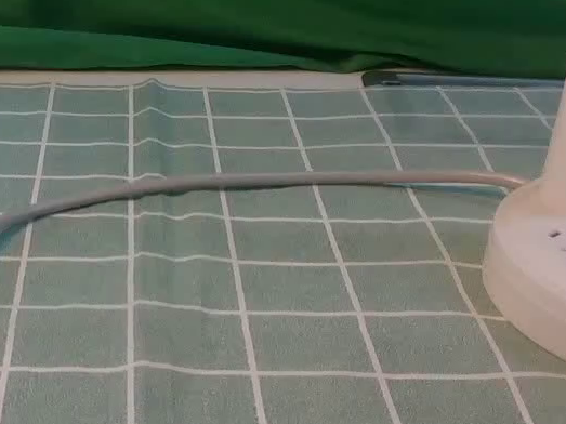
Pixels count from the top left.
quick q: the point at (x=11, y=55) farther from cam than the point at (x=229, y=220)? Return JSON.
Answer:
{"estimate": true}
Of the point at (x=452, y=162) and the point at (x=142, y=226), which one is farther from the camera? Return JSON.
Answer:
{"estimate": "point at (x=452, y=162)"}
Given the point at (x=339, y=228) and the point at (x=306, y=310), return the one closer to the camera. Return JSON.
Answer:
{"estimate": "point at (x=306, y=310)"}
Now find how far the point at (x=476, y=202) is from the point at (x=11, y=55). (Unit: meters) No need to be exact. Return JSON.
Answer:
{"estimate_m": 0.35}
